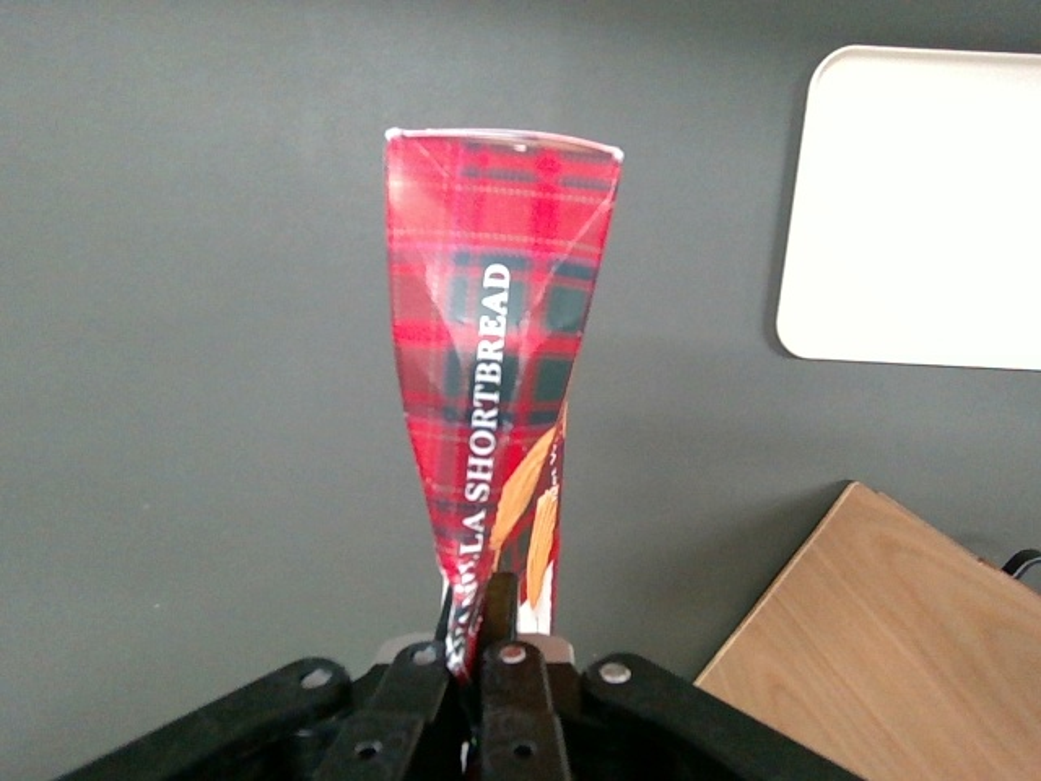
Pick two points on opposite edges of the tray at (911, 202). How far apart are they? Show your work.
True size ≈ 27.1 cm
Edge pixels: (906, 362), (922, 49)
Size in pixels = √((922 - 906)² + (362 - 49)²) = 313 px
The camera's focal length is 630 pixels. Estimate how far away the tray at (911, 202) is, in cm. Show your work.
Depth = focal length × true size / size in pixels = 630 × 27.1 / 313 = 54.5 cm
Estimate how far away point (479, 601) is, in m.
0.121
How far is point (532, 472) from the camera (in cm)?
11.8
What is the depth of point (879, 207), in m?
0.561
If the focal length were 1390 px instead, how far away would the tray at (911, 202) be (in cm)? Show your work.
Depth = focal length × true size / size in pixels = 1390 × 27.1 / 313 = 120.3 cm
